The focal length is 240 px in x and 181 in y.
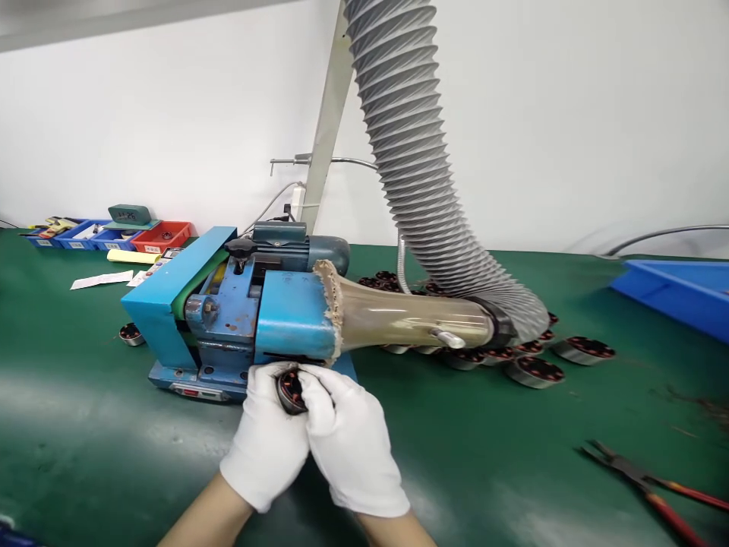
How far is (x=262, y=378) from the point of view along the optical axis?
218 mm

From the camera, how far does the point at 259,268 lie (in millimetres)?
376

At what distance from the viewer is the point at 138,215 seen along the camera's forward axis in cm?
53.2

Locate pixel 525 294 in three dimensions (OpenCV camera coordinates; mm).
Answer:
(160, 32, 410)

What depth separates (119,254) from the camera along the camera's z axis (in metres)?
0.443

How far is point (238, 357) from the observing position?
25.9 centimetres

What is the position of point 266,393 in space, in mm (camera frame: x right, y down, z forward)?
(-77, 146, 208)

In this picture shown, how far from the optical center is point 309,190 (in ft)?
1.967

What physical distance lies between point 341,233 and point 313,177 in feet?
0.863

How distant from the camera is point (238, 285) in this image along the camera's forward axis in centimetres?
27.6

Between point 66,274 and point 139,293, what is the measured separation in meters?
0.731

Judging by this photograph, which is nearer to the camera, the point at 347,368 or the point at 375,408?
the point at 375,408

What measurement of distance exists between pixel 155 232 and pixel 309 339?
774 mm

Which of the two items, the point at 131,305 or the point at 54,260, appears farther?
the point at 54,260

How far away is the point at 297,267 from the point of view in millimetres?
445

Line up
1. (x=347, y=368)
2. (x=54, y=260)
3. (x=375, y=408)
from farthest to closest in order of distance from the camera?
(x=54, y=260), (x=347, y=368), (x=375, y=408)

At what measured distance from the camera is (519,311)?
0.379 m

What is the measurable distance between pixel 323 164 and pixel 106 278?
0.646 metres

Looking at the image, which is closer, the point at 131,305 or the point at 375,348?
the point at 131,305

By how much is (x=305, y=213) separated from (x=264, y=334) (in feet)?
1.664

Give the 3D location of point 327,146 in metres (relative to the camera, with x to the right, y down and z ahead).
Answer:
(-0.062, -0.351, 0.529)

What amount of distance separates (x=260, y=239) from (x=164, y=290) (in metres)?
0.261

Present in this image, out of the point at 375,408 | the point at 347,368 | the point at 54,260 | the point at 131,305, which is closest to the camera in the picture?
the point at 131,305
